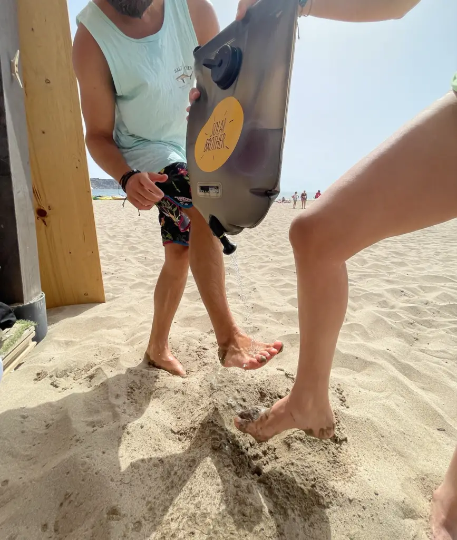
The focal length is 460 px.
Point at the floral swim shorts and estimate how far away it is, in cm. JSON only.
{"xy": [175, 205], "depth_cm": 125.6}
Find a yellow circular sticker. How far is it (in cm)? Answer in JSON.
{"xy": [220, 135], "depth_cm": 95.8}
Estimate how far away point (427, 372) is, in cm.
137.4
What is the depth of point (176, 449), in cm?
103.5
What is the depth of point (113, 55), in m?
1.169
